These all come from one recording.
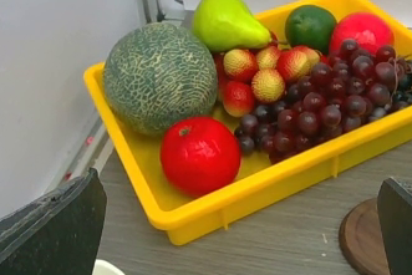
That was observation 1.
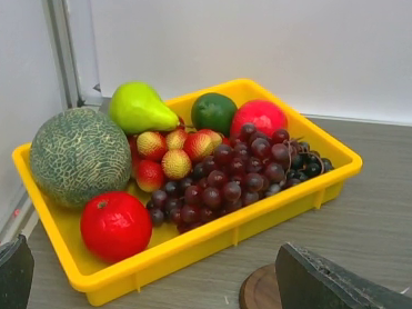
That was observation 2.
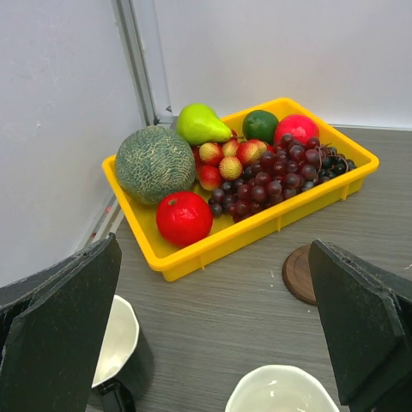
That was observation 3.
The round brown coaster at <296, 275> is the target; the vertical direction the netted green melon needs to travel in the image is down.
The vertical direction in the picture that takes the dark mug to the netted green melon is up.
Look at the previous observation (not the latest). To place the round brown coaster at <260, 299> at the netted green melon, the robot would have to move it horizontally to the left in the image.
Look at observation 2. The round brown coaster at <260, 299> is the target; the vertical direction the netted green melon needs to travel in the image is down.
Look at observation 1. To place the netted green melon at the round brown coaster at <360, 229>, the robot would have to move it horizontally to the right in the image.
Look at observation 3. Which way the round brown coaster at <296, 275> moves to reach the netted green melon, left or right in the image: left.
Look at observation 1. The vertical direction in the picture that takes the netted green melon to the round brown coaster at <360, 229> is down.
